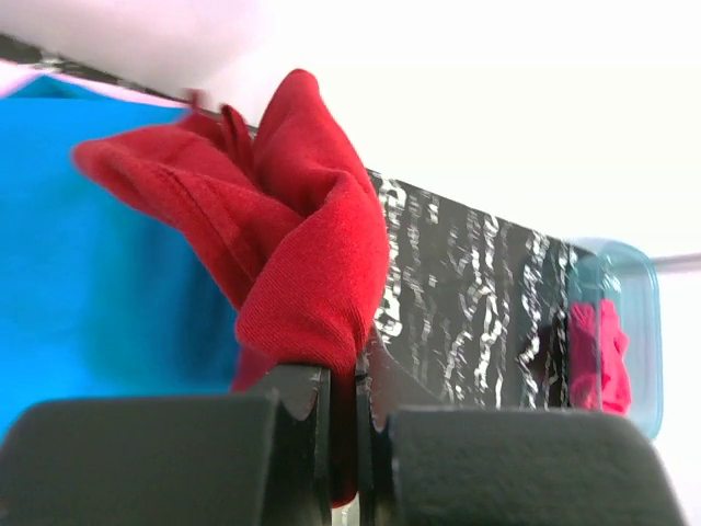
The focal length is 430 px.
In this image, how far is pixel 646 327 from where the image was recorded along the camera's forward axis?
2.844 ft

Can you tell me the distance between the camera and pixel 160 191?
0.493ft

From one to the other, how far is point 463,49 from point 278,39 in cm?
14.4

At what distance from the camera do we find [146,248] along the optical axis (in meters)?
0.260

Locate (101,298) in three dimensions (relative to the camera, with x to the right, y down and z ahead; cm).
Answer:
(-14.8, 1.9, 24.9)

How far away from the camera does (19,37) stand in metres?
0.364

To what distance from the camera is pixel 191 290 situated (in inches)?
10.70

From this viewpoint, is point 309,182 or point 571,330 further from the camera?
point 571,330

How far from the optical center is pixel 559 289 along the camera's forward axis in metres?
0.801

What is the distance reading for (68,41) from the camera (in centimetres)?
36.3

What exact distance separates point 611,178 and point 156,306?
53.1cm

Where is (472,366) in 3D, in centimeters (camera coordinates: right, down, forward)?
(18.2, 15.1, 64.6)

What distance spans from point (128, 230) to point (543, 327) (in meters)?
0.709

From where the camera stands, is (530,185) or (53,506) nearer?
(53,506)

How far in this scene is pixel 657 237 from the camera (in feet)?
2.476

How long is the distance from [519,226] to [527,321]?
0.548ft

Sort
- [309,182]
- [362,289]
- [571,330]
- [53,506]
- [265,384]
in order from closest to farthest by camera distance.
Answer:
[53,506]
[265,384]
[362,289]
[309,182]
[571,330]

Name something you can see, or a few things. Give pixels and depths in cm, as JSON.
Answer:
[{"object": "dark red shirt", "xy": [307, 252], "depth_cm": 11.0}]
